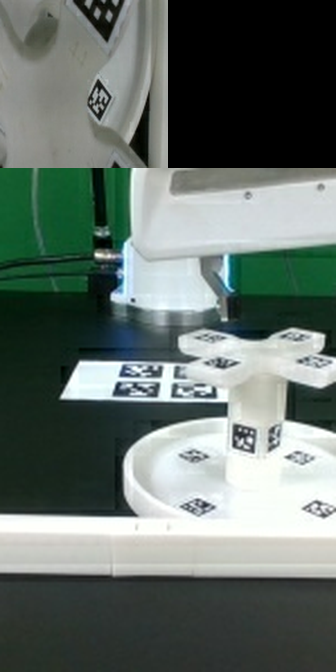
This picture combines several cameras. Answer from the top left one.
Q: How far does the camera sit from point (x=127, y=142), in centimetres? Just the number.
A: 22.4
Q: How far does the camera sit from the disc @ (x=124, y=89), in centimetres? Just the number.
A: 22.5
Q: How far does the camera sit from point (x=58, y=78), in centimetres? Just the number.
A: 9.9
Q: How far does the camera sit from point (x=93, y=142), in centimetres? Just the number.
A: 10.8
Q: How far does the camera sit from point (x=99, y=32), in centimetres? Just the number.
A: 9.7
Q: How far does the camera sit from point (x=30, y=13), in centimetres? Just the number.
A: 19.6
